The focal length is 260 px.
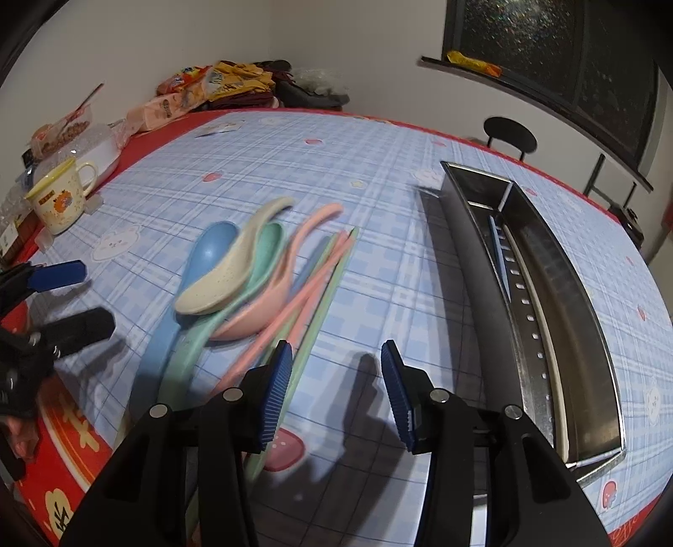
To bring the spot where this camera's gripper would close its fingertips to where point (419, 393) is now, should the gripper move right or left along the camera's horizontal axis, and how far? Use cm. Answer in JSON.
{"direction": "right", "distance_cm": 2.7}

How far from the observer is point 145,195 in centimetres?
25.4

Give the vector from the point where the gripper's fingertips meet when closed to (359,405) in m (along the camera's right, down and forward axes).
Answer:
(0.011, 0.027, -0.008)

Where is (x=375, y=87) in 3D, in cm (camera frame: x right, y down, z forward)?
(19.3, -90.7, 96.2)

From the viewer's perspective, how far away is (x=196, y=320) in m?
0.12

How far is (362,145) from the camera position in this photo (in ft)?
1.15

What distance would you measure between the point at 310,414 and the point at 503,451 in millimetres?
93

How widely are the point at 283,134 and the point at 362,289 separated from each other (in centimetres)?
34.2

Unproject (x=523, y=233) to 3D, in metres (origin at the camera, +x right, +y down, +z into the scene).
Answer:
(0.190, -0.047, 0.208)

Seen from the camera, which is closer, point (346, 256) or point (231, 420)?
point (231, 420)

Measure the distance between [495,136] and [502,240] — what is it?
3.154 ft

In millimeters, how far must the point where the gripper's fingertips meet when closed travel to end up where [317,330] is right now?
23

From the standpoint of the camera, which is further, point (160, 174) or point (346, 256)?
point (160, 174)

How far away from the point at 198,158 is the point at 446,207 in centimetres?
34.3

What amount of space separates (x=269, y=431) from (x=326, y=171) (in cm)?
27.4

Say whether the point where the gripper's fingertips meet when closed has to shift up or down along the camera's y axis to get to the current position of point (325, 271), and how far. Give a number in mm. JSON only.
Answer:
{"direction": "up", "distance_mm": 42}

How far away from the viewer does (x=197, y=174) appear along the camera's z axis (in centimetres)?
28.2

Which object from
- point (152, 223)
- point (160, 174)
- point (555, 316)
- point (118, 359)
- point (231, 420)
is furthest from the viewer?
point (160, 174)

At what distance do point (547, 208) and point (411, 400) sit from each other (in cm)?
40.1

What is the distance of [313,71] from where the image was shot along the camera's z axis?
32.24 inches

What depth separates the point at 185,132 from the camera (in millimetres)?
430

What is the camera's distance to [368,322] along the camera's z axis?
6.08 inches

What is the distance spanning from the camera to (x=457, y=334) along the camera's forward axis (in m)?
0.15

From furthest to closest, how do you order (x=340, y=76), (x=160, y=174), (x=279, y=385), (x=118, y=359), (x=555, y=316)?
(x=340, y=76) → (x=160, y=174) → (x=555, y=316) → (x=118, y=359) → (x=279, y=385)

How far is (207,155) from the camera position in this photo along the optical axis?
0.33 meters

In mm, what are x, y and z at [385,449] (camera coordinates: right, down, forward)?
(25, 83, 105)
